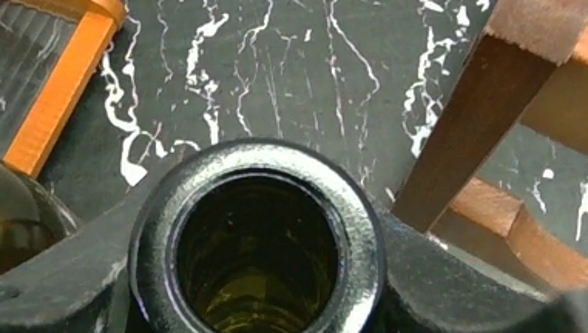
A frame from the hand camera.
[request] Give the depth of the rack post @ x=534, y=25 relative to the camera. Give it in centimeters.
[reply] about 11.8 centimeters
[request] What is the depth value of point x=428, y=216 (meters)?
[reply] about 0.222 meters
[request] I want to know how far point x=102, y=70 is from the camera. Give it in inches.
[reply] about 16.1 inches
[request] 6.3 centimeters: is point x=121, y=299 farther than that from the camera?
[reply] yep
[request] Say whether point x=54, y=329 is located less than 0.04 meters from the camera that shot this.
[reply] nope
